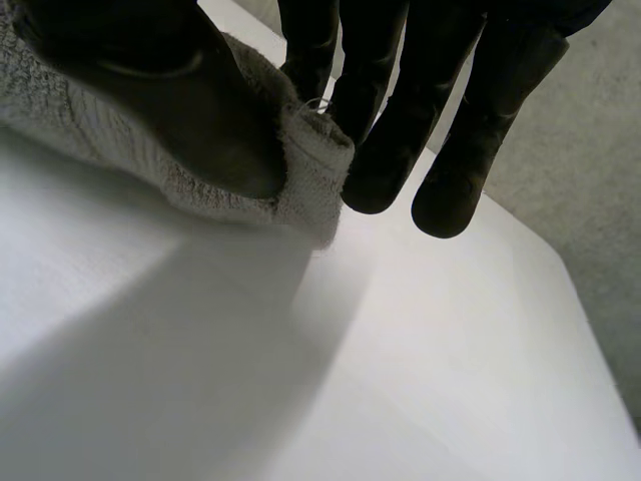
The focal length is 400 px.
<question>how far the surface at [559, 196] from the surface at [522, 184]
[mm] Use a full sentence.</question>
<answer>Measured point to point, the surface at [559, 196] and the surface at [522, 184] are 60 millimeters apart.</answer>
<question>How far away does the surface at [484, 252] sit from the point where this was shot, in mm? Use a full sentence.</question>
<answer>From the lens, the surface at [484, 252] is about 449 millimeters away.</answer>
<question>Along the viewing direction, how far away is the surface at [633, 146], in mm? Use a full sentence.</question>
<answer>Measured from the camera, the surface at [633, 146] is 574 millimeters away.</answer>
